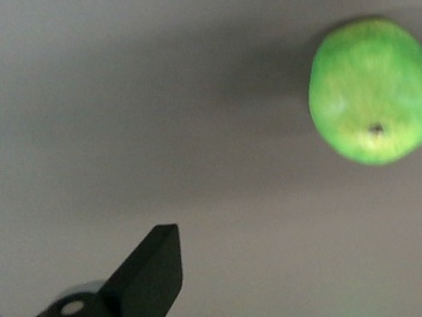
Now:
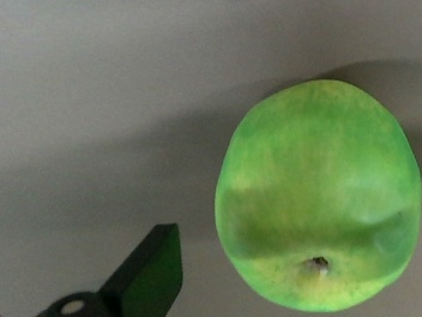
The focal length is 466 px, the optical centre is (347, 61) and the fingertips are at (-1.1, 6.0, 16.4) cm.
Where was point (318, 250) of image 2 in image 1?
[378, 120]
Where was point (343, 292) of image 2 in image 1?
[391, 148]
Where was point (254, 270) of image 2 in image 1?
[337, 131]
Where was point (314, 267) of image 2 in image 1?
[374, 132]
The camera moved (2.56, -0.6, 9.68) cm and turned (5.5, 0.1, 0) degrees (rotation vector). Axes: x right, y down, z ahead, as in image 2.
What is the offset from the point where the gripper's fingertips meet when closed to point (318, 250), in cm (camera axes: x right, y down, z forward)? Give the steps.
Match in image 1: (378, 120)
Lens distortion: small
With the camera's turn undone = (378, 120) rotated by (-5.5, -0.1, 0) degrees = (378, 166)
Parallax in y = 166 - 250 = -84 px
Pixels from centre = 166 - 61 = 105 px
Depth = (focal length * move down - pixels from centre * move ahead) / parallax = (466 * (-0.6) - 105 * 9.68) / (-84) = (-279.6 - 1016.4) / (-84) = -1296 / (-84) = 15.4 cm
Right of the camera = (x - centre x) * depth / focal length = (318 - 347) * 15.4 / 466 = -1.0 cm
Down from the camera = (y - centre y) * depth / focal length = (250 - 61) * 15.4 / 466 = 6.2 cm
Offset = (right, down, depth) - fingertips = (-1.0, 6.2, 15.4) - (-1.1, 6.0, 16.4) = (0.1, 0.2, -1.0) cm
Would closing now pinch that exact spot? yes
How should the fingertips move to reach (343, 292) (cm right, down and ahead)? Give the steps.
Match in image 1: (391, 148)
Lens distortion: small
With the camera's turn undone = (391, 148) rotated by (-5.5, -0.1, 0) degrees = (391, 195)
Parallax in y = 195 - 292 = -97 px
Pixels from centre = 195 - 61 = 134 px
Depth = (focal length * move down - pixels from centre * move ahead) / parallax = (466 * (-0.6) - 134 * 9.68) / (-97) = (-279.6 - 1297.12) / (-97) = -1576.72 / (-97) = 16.3 cm
Right of the camera = (x - centre x) * depth / focal length = (343 - 347) * 16.3 / 466 = -0.1 cm
Down from the camera = (y - centre y) * depth / focal length = (292 - 61) * 16.3 / 466 = 8.1 cm
Offset = (right, down, depth) - fingertips = (-0.1, 8.1, 16.3) - (-1.1, 6.0, 16.4) = (1.0, 2.1, -0.1) cm
Would closing now pinch that exact spot? no
